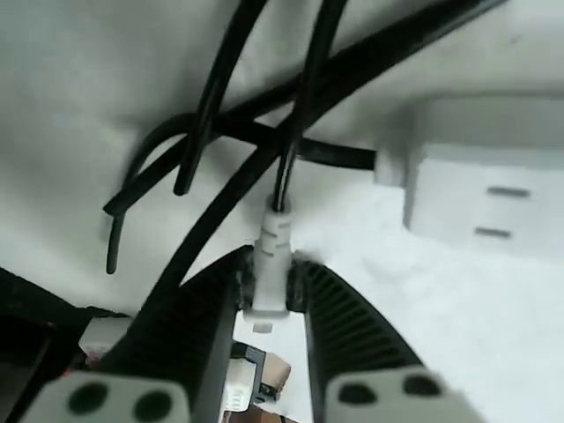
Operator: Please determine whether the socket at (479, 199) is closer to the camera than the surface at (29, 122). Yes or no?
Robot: Yes
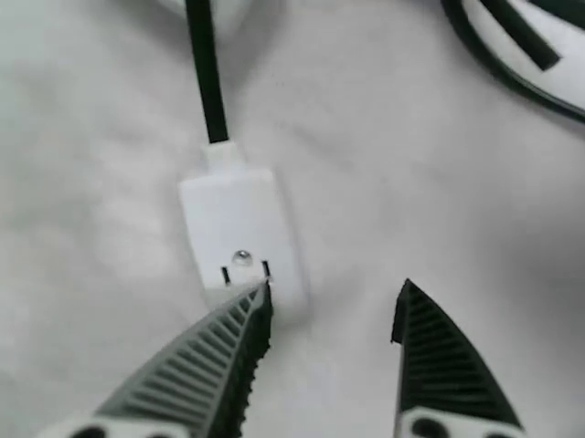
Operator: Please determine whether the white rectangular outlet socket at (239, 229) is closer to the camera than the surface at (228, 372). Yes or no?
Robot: No
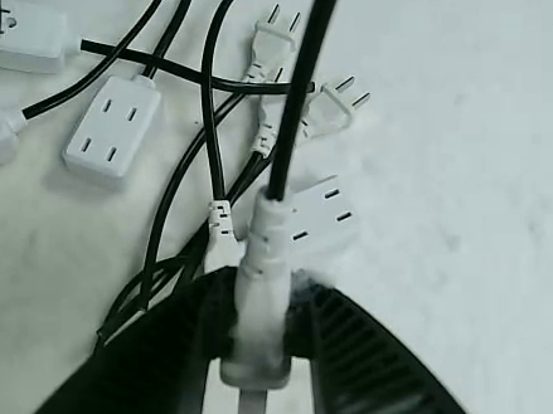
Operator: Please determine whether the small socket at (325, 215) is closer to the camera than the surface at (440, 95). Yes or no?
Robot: Yes
